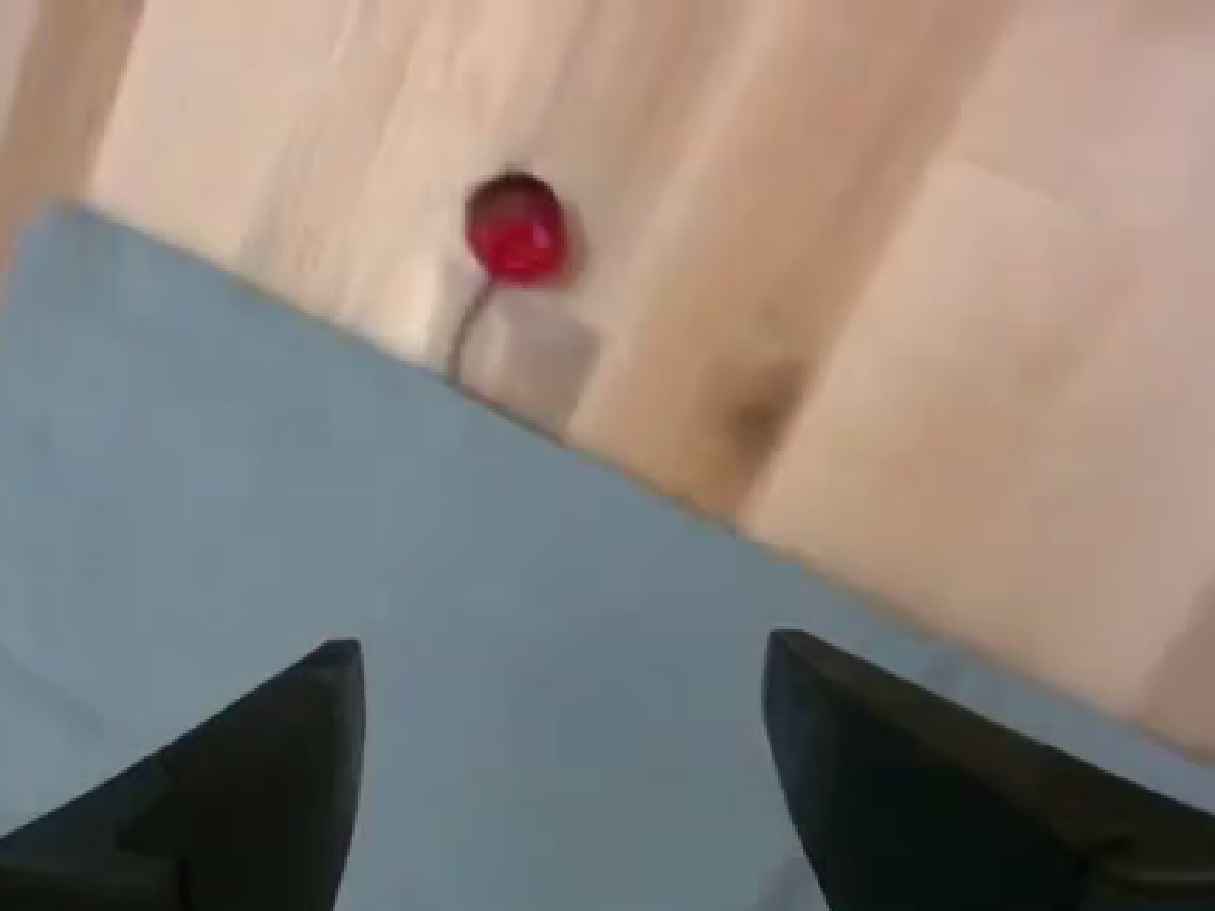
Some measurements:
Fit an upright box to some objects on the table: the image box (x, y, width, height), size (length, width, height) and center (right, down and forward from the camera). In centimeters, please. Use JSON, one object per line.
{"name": "red cherry", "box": [465, 172, 104, 113], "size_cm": [2.2, 2.0, 1.7], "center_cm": [-1.9, -4.8, 19.7]}

